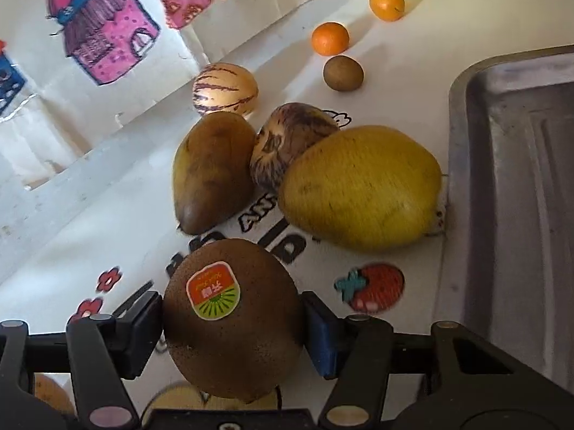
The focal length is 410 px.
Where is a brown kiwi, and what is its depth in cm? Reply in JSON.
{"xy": [234, 327], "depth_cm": 11.1}
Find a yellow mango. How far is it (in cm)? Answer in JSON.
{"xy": [361, 187], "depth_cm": 15.0}
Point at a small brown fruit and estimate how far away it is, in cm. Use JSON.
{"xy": [344, 73], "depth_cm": 27.0}
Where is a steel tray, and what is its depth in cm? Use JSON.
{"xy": [560, 209], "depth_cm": 13.3}
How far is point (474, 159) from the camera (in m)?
0.168
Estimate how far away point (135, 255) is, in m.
0.270
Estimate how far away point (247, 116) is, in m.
0.331
